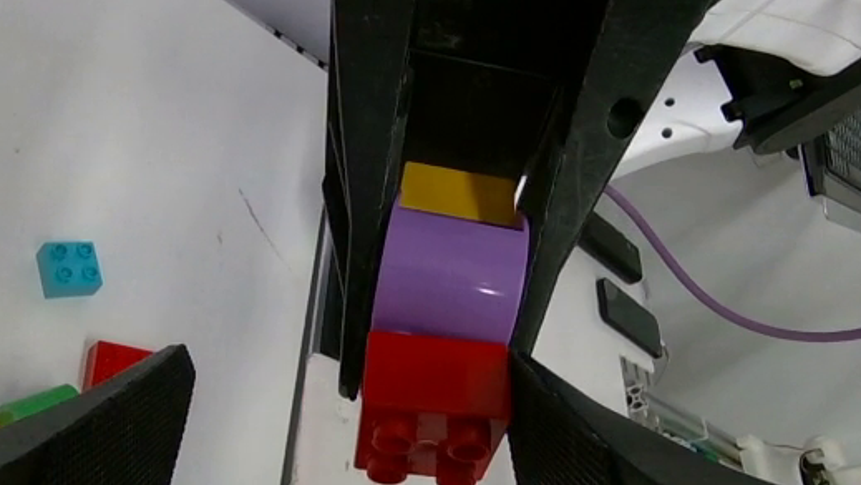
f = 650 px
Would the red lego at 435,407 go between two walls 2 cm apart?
no

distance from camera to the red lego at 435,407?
0.135 m

